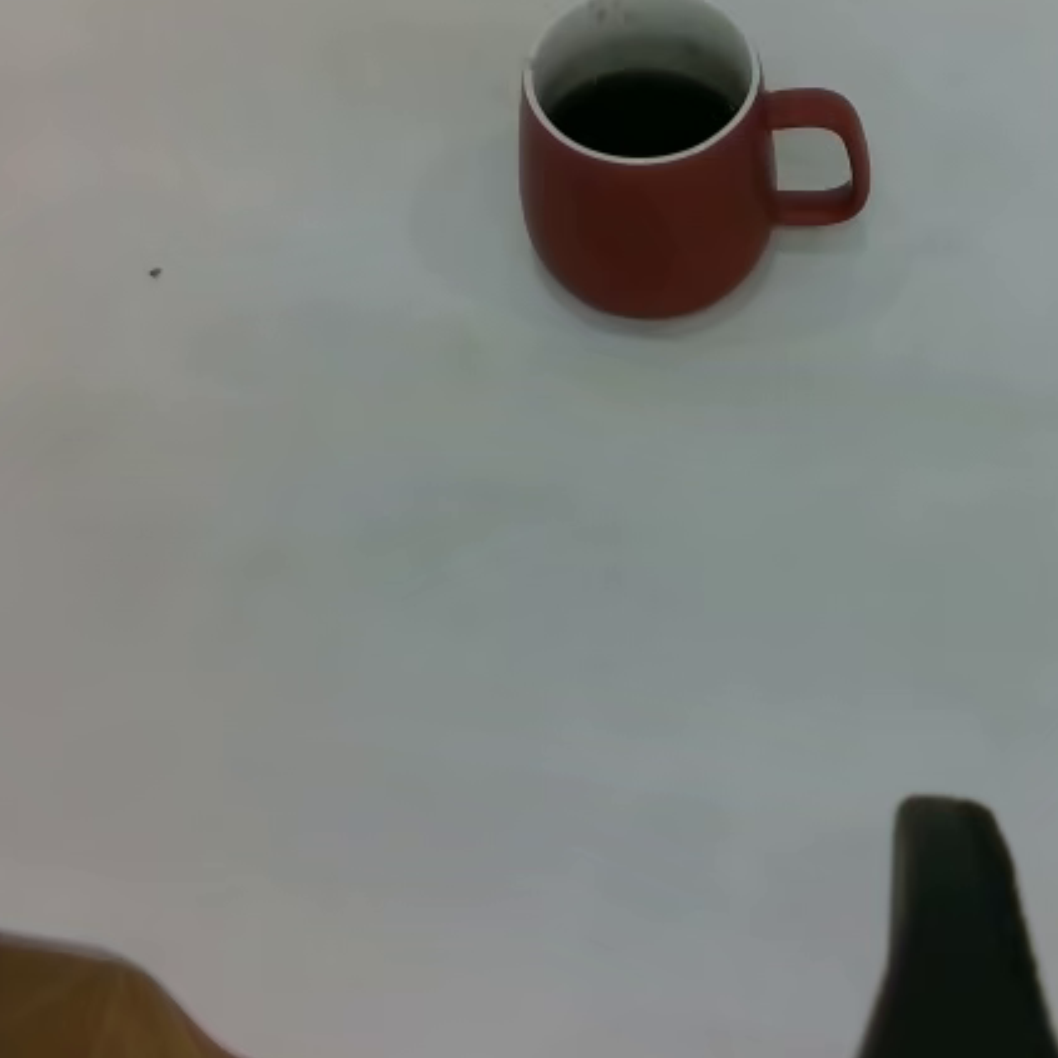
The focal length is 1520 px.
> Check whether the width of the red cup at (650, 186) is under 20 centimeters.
Yes
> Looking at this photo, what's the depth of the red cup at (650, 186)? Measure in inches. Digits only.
19.8
